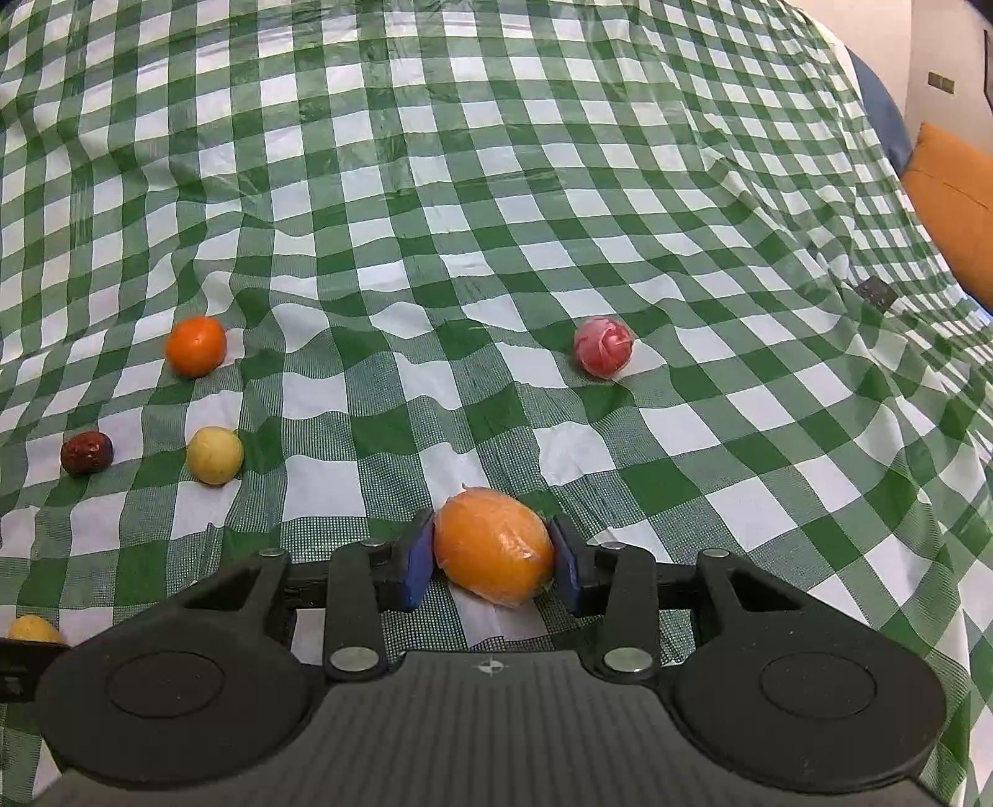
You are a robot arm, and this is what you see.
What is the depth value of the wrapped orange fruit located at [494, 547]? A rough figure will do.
approximately 12cm
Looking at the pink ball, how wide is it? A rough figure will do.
approximately 3cm
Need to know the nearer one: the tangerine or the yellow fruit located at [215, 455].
the yellow fruit
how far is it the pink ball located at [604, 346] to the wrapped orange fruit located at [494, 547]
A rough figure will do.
approximately 14cm
